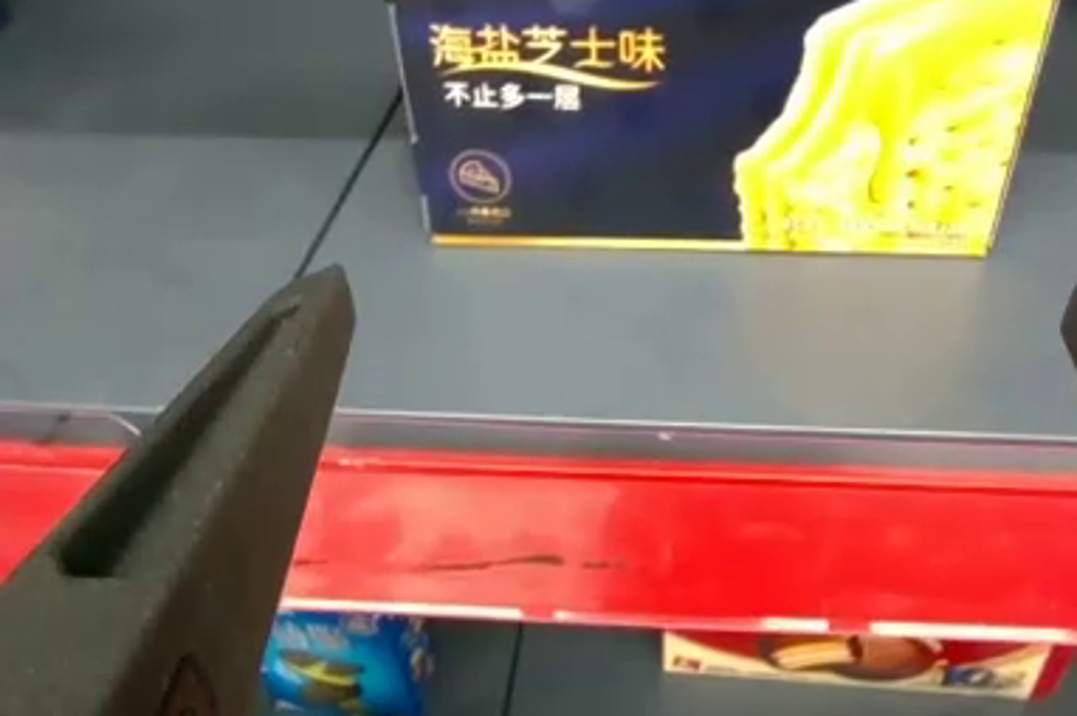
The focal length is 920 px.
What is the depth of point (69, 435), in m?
0.223
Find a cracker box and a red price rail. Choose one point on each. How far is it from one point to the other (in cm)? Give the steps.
Cracker box: pixel (725, 9), depth ≈ 22.6 cm
Red price rail: pixel (720, 542), depth ≈ 21.6 cm
Offset across the image ≈ 12.8 cm
Depth offset = 22.6 - 21.6 = 1.0 cm
Distance = √(offset across the image² + depth offset²) = √(12.8² + 1.0²) = 12.8 cm
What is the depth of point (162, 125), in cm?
33.0
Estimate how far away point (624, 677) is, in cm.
61.0
